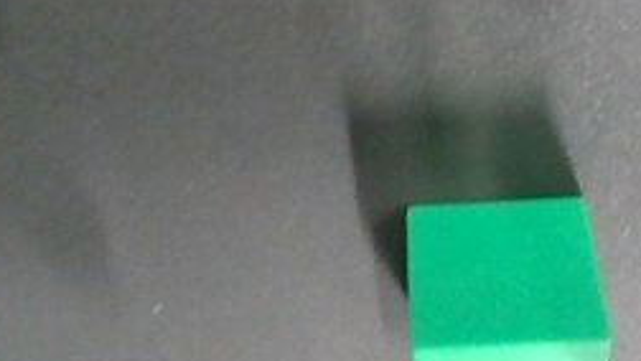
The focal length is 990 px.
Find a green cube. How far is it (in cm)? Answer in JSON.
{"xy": [510, 313], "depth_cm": 17.4}
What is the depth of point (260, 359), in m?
0.22
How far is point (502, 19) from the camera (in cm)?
16.2
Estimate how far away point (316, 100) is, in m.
0.17
